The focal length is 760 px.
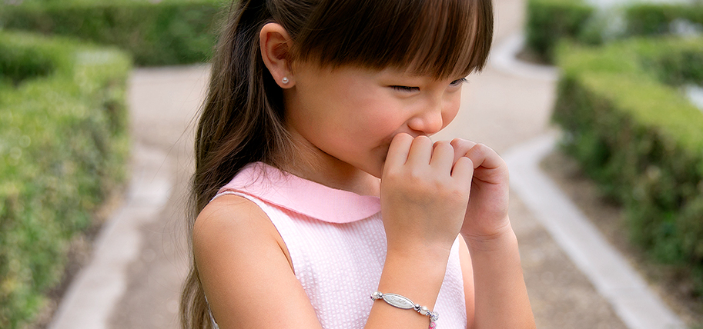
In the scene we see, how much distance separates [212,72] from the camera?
1560mm

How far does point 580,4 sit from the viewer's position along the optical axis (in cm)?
1019

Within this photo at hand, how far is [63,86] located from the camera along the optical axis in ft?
18.2

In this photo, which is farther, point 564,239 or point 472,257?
point 564,239

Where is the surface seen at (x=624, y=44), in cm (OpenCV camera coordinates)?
(273, -121, 745)

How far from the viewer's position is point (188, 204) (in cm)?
163

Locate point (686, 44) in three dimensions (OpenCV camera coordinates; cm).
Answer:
(341, -123, 752)

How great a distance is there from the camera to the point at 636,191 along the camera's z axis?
4918 mm

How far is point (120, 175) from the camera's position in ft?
20.1

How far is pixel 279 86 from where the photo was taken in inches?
56.3

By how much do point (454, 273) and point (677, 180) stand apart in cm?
347

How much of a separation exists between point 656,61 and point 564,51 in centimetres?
88

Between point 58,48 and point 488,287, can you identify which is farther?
point 58,48

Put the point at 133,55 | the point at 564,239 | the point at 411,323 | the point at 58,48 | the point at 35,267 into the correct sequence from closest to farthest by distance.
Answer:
the point at 411,323, the point at 35,267, the point at 564,239, the point at 58,48, the point at 133,55

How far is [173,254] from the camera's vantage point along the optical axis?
5008 millimetres

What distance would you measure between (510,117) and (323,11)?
709 centimetres

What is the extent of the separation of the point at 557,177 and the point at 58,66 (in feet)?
14.1

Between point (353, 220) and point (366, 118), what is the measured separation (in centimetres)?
24

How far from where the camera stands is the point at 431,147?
3.97 ft

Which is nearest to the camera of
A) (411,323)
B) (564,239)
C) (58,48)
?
(411,323)

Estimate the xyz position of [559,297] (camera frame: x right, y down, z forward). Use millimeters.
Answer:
(1206, 771, 4353)

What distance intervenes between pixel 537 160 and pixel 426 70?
18.8 feet

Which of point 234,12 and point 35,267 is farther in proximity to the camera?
point 35,267
